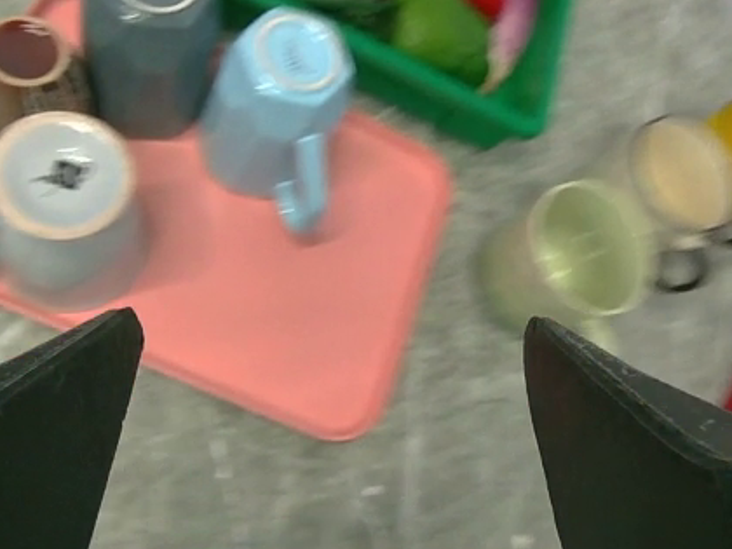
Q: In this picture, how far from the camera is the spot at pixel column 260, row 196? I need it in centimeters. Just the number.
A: 44.7
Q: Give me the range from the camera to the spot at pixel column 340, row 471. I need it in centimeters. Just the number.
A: 42.2
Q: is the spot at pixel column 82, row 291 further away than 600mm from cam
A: no
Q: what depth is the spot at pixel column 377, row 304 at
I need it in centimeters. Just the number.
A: 45.9
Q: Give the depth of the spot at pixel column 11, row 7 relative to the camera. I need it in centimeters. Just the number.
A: 43.1
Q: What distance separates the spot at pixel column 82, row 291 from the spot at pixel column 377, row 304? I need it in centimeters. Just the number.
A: 18.5
